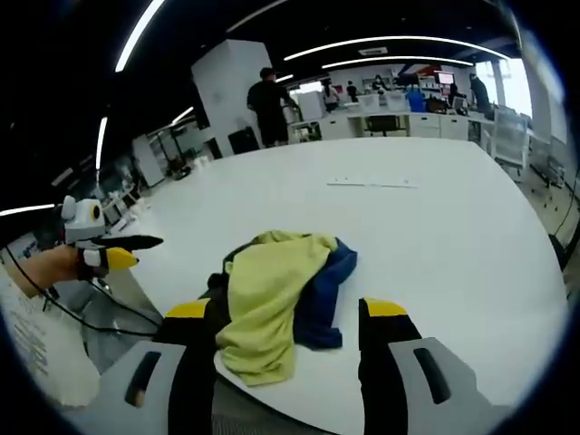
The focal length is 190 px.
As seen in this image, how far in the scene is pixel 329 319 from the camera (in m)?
0.226

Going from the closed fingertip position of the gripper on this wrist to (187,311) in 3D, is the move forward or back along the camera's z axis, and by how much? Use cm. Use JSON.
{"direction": "back", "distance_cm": 5.2}

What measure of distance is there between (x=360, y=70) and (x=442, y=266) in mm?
8512

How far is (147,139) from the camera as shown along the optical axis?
5.709 m

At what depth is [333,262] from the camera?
0.880ft

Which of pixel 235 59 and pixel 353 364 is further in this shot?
pixel 235 59

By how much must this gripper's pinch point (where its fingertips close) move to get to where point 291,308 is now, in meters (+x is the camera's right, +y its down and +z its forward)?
(-0.005, 0.067, 0.112)

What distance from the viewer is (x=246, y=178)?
891mm

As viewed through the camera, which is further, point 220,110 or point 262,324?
point 220,110

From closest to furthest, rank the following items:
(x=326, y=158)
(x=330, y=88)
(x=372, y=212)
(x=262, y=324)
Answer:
(x=262, y=324) → (x=372, y=212) → (x=326, y=158) → (x=330, y=88)

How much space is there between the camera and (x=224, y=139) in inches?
123.58

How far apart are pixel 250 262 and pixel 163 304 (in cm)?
26.2

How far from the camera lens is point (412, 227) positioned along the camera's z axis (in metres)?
0.339

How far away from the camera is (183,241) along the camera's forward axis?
567mm

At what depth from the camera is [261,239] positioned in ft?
1.386

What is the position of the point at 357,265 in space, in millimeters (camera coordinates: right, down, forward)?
(124, 84, 314)

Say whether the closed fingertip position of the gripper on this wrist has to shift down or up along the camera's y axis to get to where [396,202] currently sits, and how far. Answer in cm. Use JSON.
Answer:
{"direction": "up", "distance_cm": 9.4}

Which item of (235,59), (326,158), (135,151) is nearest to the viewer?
(326,158)

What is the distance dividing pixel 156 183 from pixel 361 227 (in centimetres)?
820.8

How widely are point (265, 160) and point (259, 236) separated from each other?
0.739m

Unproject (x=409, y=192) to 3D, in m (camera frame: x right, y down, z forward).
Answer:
(0.331, -0.069, 0.440)

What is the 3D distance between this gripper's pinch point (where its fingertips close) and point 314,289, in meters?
0.121

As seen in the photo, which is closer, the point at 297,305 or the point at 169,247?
the point at 297,305

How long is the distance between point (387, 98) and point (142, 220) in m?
2.700

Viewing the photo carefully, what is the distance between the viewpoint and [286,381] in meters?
0.181

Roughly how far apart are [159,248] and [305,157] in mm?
770

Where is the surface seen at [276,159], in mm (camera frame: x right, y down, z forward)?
(-53, -328, 1032)
